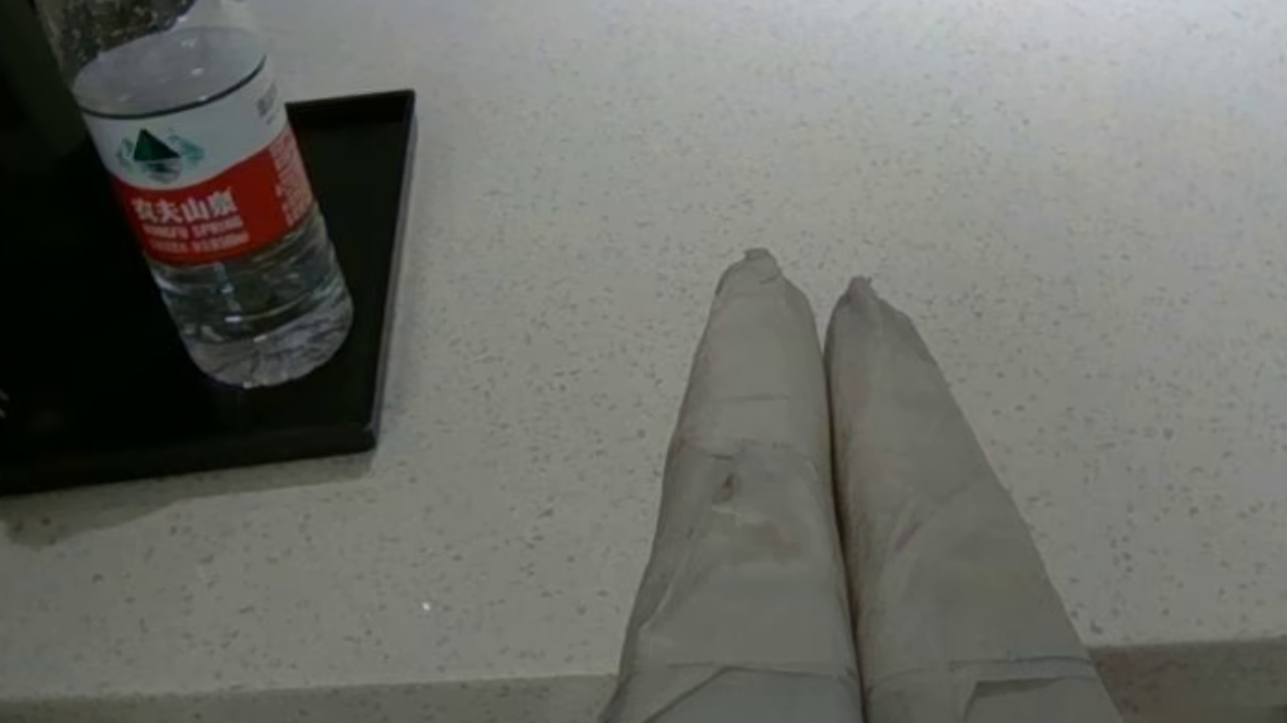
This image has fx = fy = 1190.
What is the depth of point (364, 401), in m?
0.426
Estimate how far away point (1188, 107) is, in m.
0.554
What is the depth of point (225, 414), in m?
0.438
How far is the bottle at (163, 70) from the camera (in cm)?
36.4
